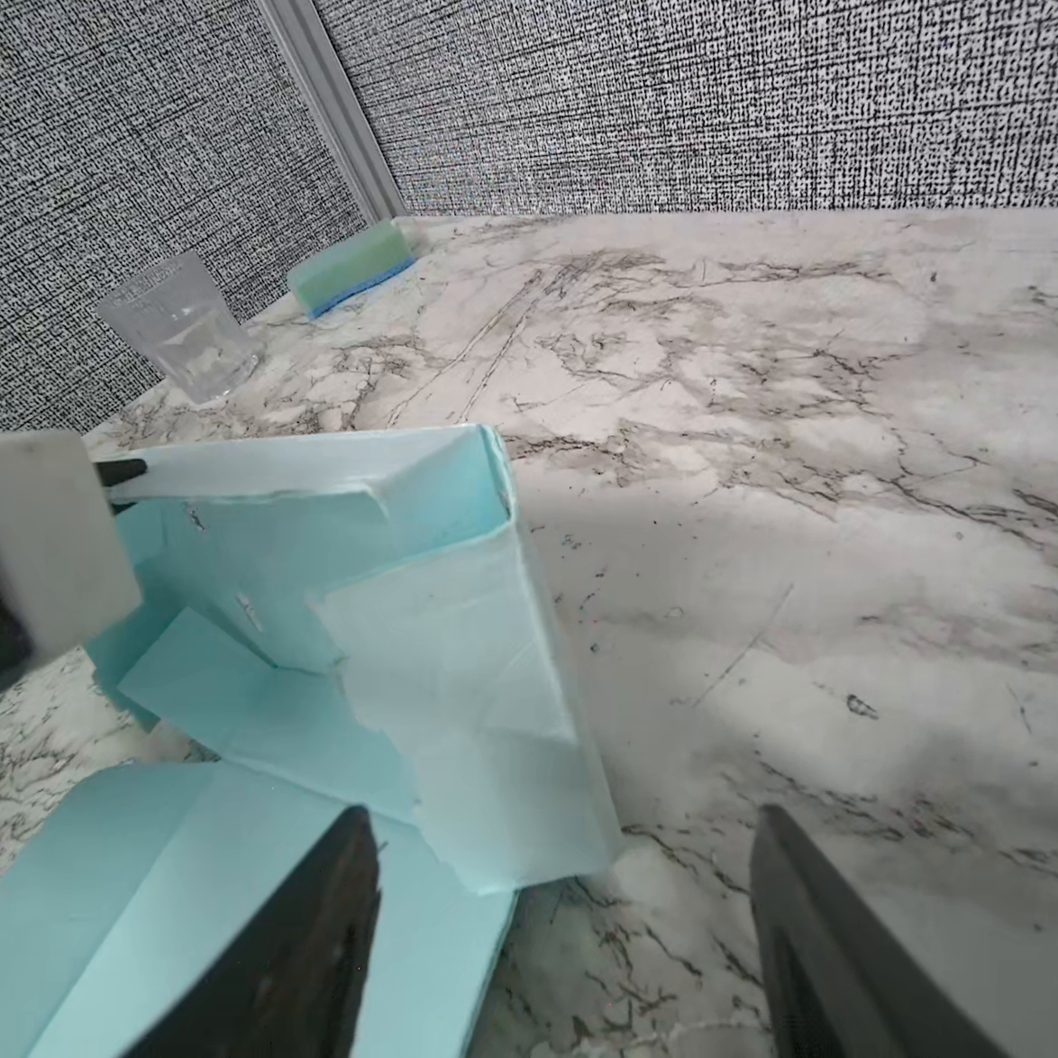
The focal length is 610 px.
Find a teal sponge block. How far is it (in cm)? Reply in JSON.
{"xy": [372, 256], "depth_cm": 55.6}
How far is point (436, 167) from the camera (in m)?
0.672
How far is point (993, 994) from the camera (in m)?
0.126
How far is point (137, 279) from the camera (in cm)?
48.0
